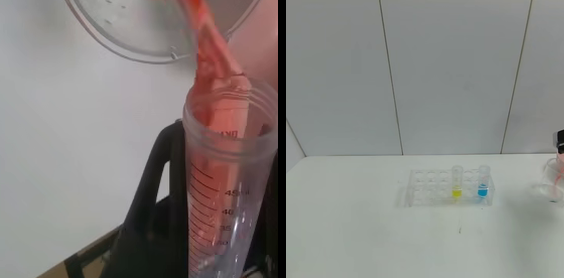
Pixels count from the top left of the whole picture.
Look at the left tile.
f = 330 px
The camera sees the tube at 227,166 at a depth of 10.2 centimetres.
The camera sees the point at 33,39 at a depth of 21.2 centimetres.
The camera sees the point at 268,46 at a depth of 26.0 centimetres.
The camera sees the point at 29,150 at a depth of 26.7 centimetres.
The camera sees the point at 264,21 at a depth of 24.9 centimetres.
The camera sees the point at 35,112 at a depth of 24.6 centimetres.
